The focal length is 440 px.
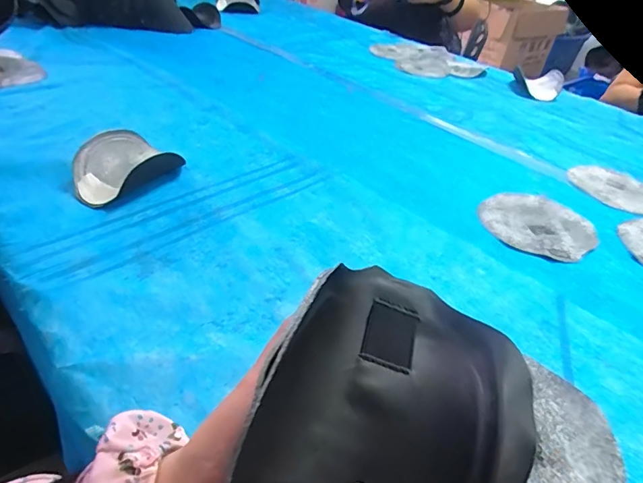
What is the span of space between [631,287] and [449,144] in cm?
36.7

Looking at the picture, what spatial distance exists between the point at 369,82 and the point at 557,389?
0.806 metres

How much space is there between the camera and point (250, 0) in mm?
1471

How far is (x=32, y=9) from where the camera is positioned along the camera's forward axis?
1344mm

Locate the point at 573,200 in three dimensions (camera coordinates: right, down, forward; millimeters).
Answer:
(370, -60, 640)

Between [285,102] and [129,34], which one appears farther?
[129,34]

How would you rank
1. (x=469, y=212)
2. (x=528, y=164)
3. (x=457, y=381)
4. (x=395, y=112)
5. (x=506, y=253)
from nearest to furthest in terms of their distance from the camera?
(x=457, y=381), (x=506, y=253), (x=469, y=212), (x=528, y=164), (x=395, y=112)

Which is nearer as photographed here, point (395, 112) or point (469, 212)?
point (469, 212)

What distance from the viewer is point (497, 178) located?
0.671 meters

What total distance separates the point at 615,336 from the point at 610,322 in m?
0.017

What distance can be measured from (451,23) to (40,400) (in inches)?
60.72

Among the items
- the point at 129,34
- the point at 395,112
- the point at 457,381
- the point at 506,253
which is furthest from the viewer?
the point at 129,34

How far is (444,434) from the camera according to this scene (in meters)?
0.184

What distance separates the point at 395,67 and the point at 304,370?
107.0 centimetres

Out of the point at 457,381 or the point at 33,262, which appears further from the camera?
the point at 33,262

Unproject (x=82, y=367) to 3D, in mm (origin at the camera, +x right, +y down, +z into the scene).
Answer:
(-199, 105, 365)

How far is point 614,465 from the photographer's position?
0.332 meters

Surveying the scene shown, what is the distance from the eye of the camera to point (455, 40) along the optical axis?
1.613m

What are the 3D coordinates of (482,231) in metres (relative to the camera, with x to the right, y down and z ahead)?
(0.206, -0.013, 0.560)

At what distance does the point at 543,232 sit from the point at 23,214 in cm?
64.8

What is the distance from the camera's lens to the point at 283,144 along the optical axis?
702 millimetres

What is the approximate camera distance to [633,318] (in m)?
0.456

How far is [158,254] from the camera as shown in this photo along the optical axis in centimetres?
48.3
